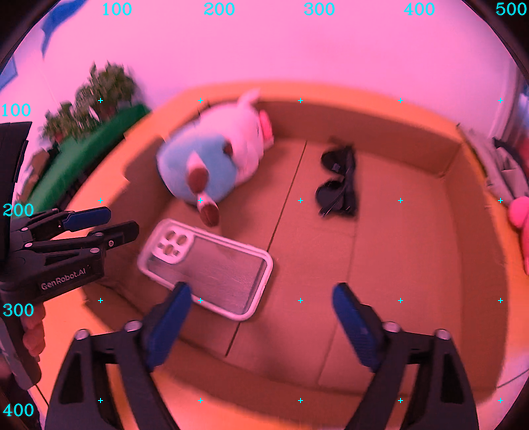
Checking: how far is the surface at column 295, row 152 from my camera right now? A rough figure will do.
311 mm

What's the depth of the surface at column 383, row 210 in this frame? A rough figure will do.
233 mm

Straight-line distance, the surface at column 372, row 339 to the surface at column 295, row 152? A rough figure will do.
300 mm

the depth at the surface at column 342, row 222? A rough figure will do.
231 mm

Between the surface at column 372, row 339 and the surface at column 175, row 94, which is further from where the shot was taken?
the surface at column 175, row 94

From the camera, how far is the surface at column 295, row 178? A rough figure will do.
279 mm

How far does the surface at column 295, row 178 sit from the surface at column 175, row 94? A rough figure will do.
861 mm

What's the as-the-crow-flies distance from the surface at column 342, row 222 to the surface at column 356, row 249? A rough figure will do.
37 mm

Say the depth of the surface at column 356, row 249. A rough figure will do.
211 mm

